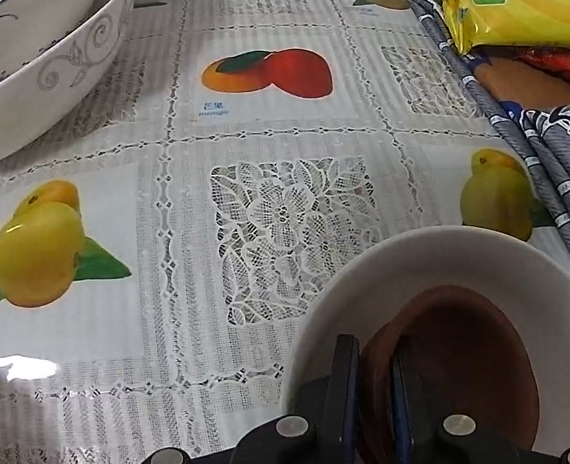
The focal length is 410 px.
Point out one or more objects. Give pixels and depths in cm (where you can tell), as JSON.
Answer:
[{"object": "white bowl", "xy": [517, 260], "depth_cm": 12.5}, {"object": "grey-scroll bowl", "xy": [30, 103]}, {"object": "brown bowl", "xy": [463, 366], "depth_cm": 12.1}]

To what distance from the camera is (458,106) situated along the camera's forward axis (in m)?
0.245

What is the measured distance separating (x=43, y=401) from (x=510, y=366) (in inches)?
7.29

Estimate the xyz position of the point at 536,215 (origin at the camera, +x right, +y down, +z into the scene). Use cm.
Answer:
(14.6, -1.1, 20.4)

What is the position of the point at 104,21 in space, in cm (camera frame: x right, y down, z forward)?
(-9.5, -10.2, 16.8)

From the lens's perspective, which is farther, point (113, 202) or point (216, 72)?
point (216, 72)

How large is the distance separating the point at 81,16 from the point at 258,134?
12.6 cm

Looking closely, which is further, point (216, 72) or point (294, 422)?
point (216, 72)

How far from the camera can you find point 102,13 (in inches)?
6.40

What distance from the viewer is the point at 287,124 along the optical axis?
0.218m

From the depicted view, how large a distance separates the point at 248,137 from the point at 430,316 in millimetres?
137

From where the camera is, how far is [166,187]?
19.2 centimetres

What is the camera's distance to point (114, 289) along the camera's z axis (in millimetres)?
166

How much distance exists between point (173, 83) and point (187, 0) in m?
0.117

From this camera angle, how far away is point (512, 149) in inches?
8.71

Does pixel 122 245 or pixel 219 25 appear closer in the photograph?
pixel 122 245

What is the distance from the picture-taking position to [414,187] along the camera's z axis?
0.662ft

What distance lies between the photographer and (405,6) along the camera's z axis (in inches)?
12.38
